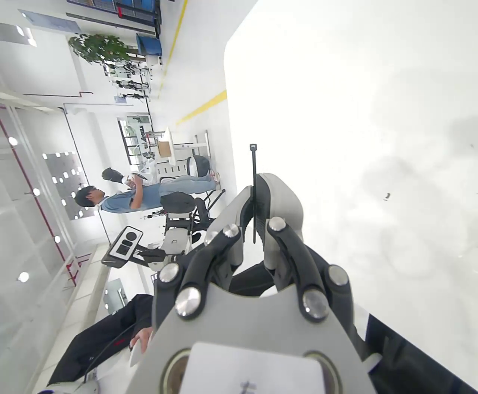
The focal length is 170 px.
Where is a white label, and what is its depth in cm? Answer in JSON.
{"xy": [216, 368], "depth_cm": 4.3}
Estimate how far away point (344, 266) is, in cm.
29.9
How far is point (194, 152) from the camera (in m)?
3.23
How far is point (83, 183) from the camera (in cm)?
521.1
